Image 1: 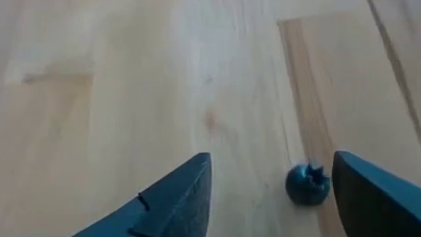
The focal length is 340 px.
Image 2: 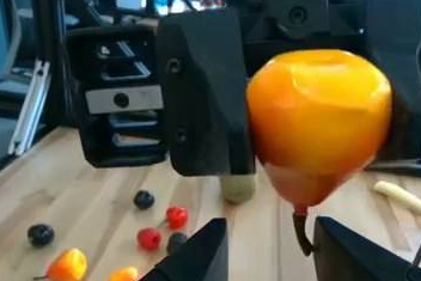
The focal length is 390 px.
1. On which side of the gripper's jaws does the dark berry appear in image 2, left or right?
left
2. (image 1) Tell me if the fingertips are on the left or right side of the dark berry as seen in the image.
left
